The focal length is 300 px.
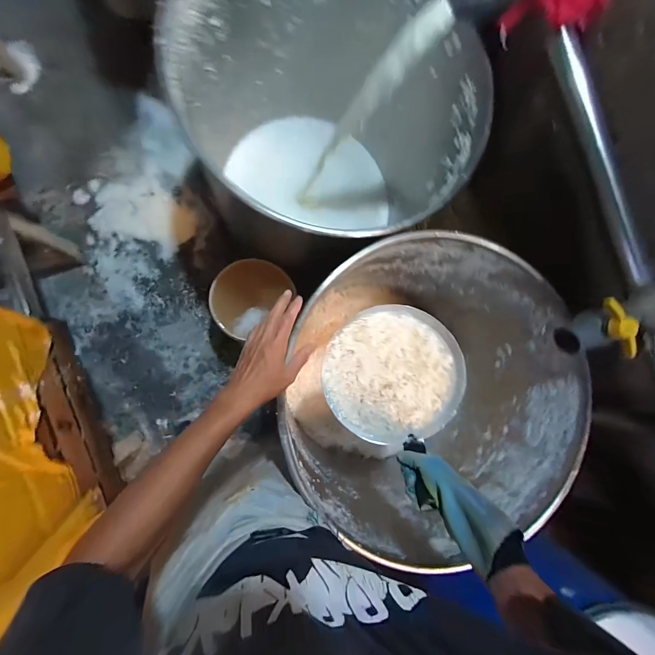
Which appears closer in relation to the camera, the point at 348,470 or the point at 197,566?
the point at 197,566

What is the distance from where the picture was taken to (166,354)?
1.34 metres

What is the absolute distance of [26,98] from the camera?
49.61 inches

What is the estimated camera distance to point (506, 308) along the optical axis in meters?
0.94

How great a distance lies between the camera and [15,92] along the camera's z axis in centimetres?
125.0

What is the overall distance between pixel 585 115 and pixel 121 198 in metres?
1.68

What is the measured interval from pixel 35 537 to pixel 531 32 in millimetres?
1545

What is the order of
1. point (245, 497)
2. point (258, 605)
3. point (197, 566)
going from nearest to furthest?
point (258, 605) → point (197, 566) → point (245, 497)

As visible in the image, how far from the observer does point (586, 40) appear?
677 mm

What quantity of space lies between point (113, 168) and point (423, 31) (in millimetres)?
1367

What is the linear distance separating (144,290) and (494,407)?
151.2 cm

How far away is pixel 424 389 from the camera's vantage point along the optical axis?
68.6 cm

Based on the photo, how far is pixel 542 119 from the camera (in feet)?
2.66

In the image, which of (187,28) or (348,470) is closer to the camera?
(187,28)

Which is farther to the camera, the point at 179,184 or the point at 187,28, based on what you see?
the point at 179,184

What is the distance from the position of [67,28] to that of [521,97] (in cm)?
189.2

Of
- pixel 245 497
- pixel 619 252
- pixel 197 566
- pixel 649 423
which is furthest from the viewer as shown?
pixel 649 423

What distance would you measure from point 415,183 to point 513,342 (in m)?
0.72

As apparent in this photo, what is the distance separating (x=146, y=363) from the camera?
1323 mm

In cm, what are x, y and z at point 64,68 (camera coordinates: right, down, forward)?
(-121.0, -119.4, 138.3)

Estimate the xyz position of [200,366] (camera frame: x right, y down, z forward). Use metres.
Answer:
(-0.579, 0.178, 1.373)

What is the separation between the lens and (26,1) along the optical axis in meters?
1.20

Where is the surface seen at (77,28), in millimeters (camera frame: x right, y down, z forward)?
(-1130, -1350, 1358)
